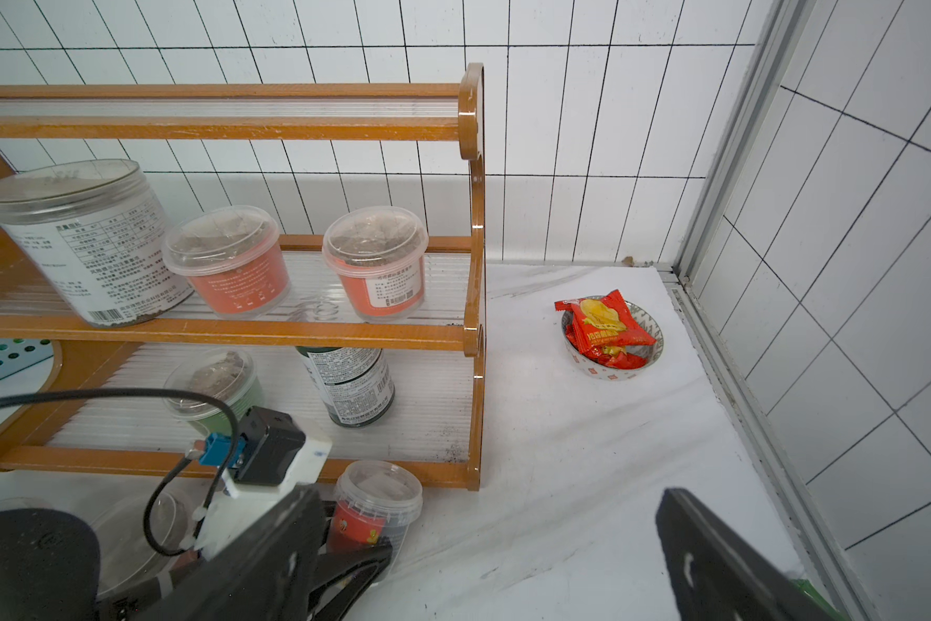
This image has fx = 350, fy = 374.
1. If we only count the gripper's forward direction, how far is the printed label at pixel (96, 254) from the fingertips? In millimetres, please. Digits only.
175
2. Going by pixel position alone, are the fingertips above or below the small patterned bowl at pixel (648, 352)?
below
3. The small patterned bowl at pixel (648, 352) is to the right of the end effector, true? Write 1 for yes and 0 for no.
1
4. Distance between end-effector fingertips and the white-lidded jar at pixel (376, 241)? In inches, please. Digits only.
8.5
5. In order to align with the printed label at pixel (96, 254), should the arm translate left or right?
left
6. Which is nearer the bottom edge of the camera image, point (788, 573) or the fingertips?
point (788, 573)
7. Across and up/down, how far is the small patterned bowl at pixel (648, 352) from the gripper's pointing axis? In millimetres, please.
183 to the right, 143 down
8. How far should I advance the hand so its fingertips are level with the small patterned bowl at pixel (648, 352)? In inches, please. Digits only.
11.3
